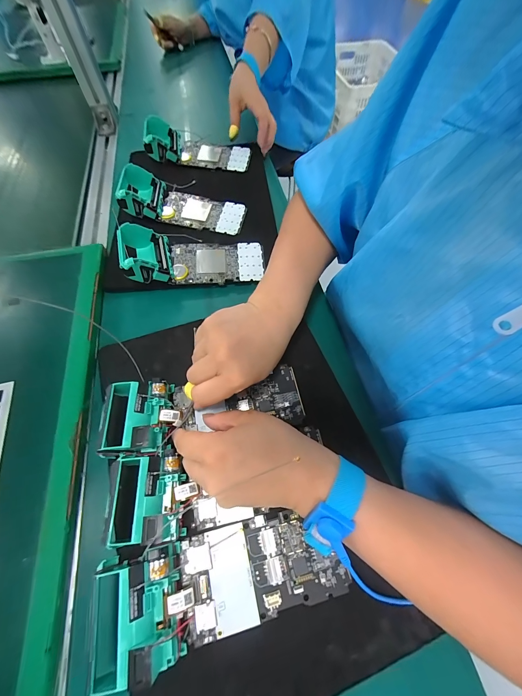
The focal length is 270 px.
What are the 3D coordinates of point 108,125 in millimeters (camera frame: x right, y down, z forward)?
(-318, -461, 569)

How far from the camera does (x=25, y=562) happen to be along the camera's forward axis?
20.9 centimetres

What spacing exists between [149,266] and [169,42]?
2.536 ft

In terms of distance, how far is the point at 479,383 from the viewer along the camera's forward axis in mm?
169

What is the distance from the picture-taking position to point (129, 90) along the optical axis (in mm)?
572

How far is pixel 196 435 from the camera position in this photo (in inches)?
8.53

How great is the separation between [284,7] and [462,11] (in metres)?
0.49

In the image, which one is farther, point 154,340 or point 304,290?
point 154,340

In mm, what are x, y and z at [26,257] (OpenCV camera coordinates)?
(-316, -121, 367)

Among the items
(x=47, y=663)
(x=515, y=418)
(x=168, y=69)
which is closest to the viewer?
(x=515, y=418)

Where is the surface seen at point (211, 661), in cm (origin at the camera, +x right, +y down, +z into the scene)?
(-3.5, 22.1, 18.5)

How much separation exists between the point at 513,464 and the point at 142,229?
0.43m

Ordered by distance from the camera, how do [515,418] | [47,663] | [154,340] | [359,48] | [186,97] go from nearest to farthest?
[515,418] < [47,663] < [154,340] < [186,97] < [359,48]

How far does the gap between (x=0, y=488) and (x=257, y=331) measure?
0.883 feet

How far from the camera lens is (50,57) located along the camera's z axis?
707 millimetres

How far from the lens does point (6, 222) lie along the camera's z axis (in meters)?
1.06

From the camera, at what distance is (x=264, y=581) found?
20.9cm

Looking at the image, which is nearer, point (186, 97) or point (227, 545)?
point (227, 545)

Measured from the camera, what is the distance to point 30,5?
0.58 metres

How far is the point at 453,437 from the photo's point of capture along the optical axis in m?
0.19

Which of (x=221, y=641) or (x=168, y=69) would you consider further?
(x=168, y=69)

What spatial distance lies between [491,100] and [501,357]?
12.9 cm

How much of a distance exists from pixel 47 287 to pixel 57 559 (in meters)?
0.33
